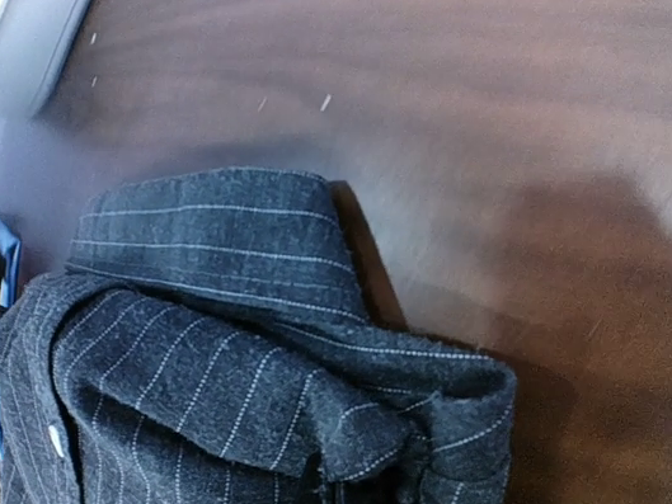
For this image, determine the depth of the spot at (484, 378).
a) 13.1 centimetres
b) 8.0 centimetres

b

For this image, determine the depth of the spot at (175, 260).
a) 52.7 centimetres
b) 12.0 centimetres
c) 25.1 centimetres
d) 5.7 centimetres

b

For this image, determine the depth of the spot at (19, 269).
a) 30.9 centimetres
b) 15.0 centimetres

a

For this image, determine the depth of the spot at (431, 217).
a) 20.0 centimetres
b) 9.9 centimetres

b

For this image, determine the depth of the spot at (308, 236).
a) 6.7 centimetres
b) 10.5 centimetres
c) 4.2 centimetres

b

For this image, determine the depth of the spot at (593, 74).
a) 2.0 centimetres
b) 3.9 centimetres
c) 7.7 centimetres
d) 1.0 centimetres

c

